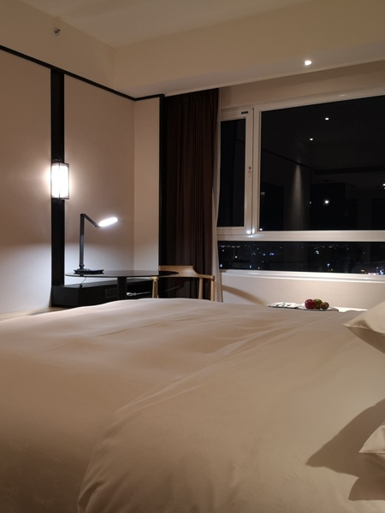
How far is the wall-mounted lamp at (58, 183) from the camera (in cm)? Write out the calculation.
Edge pixels: (60, 161), (60, 199)
True size ≈ 27.8 cm
Size in pixels = 199 - 161 = 38 px
Focal length ≈ 530 px
Depth = focal length · true size / size in pixels = 530 · 27.8 / 38 = 387.7 cm
